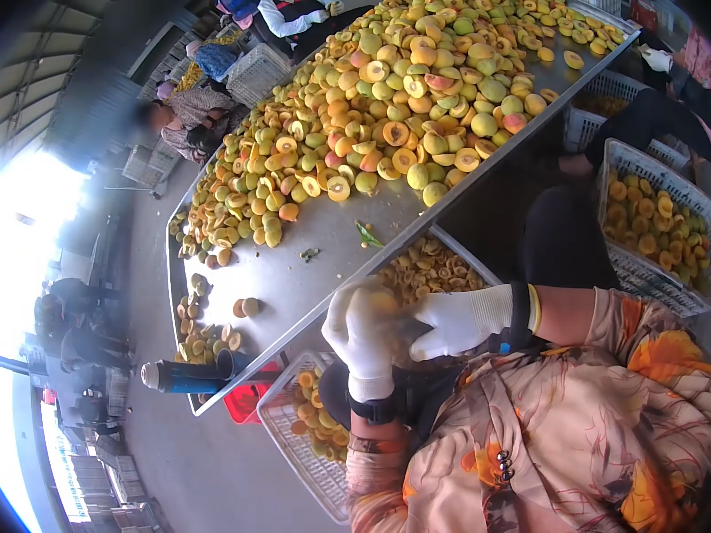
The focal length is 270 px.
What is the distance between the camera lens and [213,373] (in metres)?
0.697

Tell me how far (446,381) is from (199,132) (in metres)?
1.581

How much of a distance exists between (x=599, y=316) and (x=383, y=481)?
331 millimetres

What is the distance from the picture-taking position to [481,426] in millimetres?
235

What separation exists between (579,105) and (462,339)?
1.155 m

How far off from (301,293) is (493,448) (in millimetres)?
578

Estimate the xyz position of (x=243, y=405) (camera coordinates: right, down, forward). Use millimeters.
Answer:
(-483, 591, 992)

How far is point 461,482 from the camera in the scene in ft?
0.580

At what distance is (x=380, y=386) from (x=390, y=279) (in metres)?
0.500

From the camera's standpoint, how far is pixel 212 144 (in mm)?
1301

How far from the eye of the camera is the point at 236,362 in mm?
697

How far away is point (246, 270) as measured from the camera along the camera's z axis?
848 millimetres

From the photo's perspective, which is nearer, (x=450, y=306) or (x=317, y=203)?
(x=450, y=306)

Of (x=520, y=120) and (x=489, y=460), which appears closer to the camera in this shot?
(x=489, y=460)

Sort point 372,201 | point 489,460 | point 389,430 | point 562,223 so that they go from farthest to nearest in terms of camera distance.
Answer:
point 372,201 → point 562,223 → point 389,430 → point 489,460

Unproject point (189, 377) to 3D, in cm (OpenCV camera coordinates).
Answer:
(-47.3, 31.0, 62.3)

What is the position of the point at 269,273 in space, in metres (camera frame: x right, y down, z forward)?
(-0.256, 0.018, 0.784)

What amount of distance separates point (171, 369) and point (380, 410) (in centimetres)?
64.4

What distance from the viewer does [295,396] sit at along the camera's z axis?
0.912m

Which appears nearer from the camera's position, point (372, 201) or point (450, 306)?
point (450, 306)

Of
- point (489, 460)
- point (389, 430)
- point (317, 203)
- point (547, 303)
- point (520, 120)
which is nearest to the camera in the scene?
point (489, 460)

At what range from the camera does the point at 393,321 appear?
299mm

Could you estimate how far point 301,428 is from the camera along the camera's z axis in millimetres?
852
